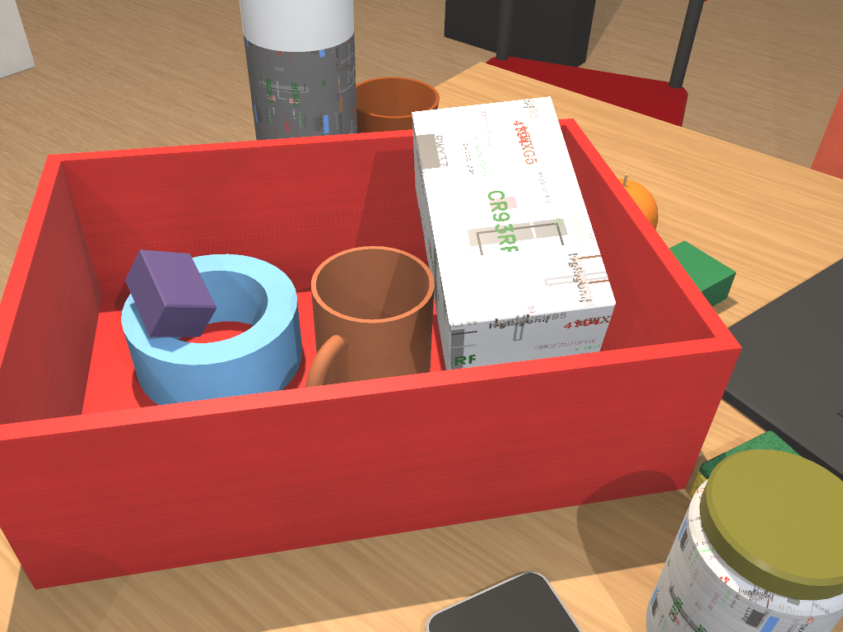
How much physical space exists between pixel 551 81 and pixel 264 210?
1222 millimetres

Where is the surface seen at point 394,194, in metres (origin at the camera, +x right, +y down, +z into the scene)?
(-0.021, -0.093, 0.601)

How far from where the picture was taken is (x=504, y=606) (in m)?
0.414

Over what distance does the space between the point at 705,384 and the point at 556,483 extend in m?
0.101

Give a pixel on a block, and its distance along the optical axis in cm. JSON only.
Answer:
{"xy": [169, 294], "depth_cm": 48.7}

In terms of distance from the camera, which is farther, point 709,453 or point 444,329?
point 709,453

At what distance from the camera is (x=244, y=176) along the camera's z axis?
56.6cm

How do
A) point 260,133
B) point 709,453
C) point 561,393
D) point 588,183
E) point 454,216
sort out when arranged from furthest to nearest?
1. point 260,133
2. point 588,183
3. point 709,453
4. point 454,216
5. point 561,393

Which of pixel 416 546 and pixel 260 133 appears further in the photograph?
pixel 260 133

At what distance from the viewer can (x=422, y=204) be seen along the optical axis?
1.625ft

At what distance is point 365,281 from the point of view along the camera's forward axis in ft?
1.700

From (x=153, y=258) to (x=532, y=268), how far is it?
9.67 inches

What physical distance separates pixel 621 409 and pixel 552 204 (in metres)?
0.121

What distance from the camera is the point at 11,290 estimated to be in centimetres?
42.7

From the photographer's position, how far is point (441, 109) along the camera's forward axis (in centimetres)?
48.9

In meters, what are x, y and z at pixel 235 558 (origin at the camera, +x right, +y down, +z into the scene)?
(-0.105, 0.137, 0.441)

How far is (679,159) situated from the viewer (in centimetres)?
79.8

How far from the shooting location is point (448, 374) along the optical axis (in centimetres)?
38.7
